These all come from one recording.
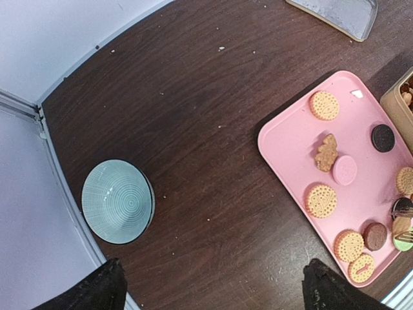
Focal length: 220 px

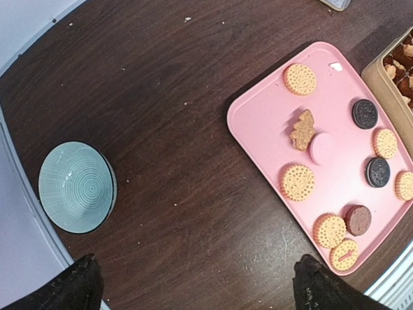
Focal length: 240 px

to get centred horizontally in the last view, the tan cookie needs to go left.
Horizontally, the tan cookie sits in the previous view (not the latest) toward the right.
